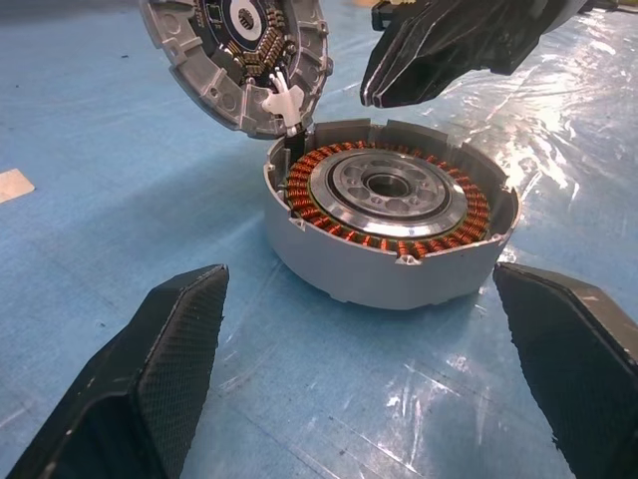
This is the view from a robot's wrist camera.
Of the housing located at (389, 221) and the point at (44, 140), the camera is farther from the point at (44, 140).
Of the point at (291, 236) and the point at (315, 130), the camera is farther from the point at (315, 130).
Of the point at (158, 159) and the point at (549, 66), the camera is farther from the point at (549, 66).
